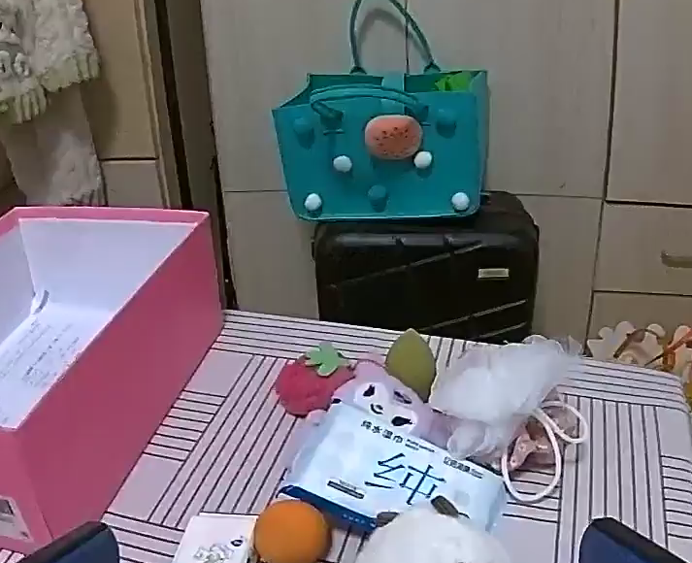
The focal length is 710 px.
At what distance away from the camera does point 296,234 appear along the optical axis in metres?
1.35

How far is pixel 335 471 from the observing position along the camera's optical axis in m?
0.41

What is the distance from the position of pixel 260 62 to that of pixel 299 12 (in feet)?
0.37

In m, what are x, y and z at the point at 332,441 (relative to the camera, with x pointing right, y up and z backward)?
(-0.008, -0.095, -0.424)

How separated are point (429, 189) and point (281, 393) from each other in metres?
0.64

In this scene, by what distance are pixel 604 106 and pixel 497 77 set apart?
19.0 centimetres

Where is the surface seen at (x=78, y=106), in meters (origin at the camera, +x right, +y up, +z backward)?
(-0.536, 0.364, -1.369)

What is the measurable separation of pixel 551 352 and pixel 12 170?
1.25 meters

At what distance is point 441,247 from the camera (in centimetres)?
108.6

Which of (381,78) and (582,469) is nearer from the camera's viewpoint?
(582,469)

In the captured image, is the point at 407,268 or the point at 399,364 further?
the point at 407,268

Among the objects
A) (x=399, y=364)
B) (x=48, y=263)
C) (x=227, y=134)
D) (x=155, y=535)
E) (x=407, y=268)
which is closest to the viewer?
(x=155, y=535)

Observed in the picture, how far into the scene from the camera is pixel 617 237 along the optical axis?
1272 mm

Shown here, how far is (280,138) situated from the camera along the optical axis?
1074 mm

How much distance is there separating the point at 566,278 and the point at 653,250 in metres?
0.18

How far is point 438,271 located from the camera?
1.10 m

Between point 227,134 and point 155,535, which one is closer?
point 155,535

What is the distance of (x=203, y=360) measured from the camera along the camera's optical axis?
585mm

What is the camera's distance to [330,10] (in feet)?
3.79

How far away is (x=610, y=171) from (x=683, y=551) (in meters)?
0.94

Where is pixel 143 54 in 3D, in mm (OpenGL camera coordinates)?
(-396, 455, -1348)

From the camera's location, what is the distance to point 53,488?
37.5cm

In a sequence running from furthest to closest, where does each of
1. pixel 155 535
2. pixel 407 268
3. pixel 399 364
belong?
pixel 407 268
pixel 399 364
pixel 155 535
